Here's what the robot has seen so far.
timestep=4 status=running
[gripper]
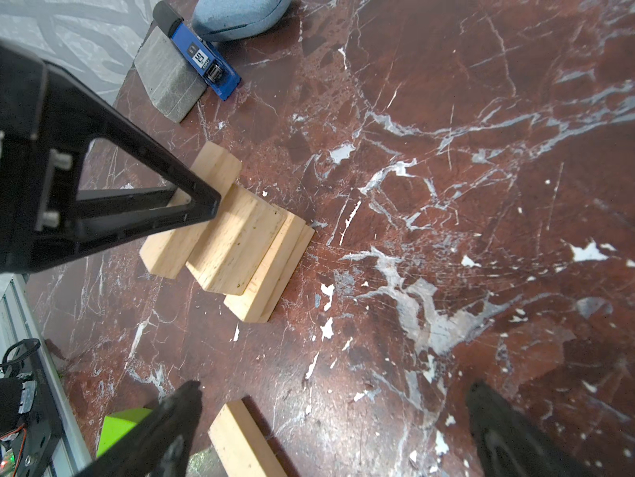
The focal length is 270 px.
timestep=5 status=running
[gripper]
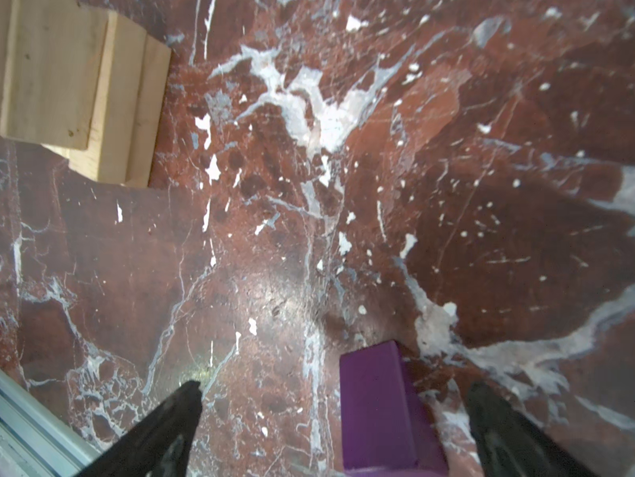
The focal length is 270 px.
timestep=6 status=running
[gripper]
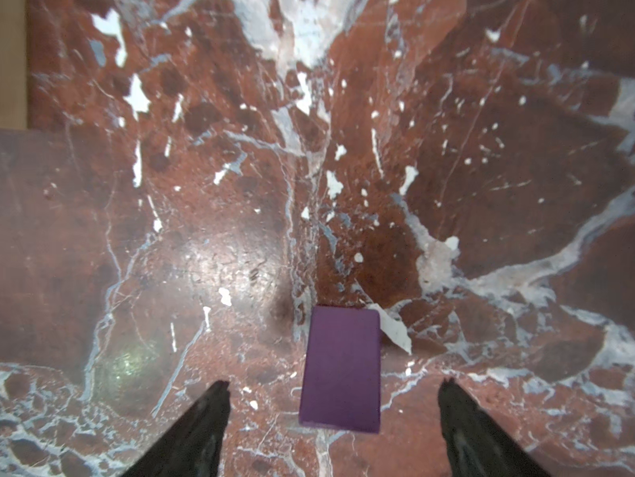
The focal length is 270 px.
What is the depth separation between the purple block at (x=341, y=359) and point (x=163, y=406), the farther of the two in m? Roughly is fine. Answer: 0.04 meters
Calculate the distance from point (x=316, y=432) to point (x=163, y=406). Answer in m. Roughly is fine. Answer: 0.08 meters
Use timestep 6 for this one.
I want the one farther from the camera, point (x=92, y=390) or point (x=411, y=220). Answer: point (x=92, y=390)
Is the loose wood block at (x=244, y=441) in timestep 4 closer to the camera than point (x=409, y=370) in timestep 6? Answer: no
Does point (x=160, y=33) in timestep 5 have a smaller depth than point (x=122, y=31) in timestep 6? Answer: no
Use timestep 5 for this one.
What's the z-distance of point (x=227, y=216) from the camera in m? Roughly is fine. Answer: 0.15 meters
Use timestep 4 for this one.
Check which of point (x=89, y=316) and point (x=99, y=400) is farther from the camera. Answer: point (x=89, y=316)
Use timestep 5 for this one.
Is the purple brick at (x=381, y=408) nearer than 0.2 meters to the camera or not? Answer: yes
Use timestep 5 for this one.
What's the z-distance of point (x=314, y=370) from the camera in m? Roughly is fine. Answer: 0.13 meters
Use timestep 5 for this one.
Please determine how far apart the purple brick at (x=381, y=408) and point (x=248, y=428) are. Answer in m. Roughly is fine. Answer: 0.09 meters
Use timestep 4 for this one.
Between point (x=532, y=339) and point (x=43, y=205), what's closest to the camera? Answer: point (x=43, y=205)
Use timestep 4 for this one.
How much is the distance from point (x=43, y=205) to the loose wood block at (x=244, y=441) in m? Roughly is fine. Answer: 0.16 meters
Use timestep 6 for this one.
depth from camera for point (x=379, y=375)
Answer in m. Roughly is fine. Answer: 0.10 meters
